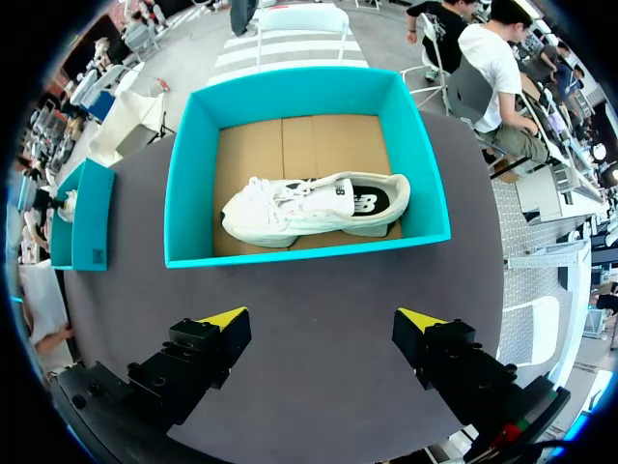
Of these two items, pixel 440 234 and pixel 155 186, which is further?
pixel 155 186

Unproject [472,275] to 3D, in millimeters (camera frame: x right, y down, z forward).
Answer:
(337, 84, 363)

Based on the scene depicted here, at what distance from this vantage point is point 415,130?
0.256 m

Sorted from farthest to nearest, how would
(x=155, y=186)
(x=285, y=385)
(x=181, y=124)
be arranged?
1. (x=155, y=186)
2. (x=285, y=385)
3. (x=181, y=124)

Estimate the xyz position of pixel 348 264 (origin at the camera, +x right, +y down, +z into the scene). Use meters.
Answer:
(0.044, 0.047, 0.354)

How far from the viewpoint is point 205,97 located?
25.2 cm

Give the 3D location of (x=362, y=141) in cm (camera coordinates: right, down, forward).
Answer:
(8.0, -19.5, 37.5)

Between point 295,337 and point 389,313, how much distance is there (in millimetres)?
178

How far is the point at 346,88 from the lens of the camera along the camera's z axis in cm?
29.9

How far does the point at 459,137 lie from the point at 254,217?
1.741 feet

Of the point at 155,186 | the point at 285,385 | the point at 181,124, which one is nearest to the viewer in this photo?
the point at 181,124

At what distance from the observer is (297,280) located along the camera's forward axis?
1.140ft

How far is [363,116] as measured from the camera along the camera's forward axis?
381 millimetres

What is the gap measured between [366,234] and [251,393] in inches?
15.91

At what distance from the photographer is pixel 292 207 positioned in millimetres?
267

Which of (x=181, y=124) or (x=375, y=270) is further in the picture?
(x=375, y=270)

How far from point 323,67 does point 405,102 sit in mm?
148

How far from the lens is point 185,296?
33.3cm

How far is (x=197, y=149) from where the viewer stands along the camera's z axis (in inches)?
11.02

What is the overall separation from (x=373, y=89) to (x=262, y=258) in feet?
1.155

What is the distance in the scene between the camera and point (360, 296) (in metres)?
0.349

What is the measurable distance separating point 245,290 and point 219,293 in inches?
2.19

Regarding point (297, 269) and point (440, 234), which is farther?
point (297, 269)
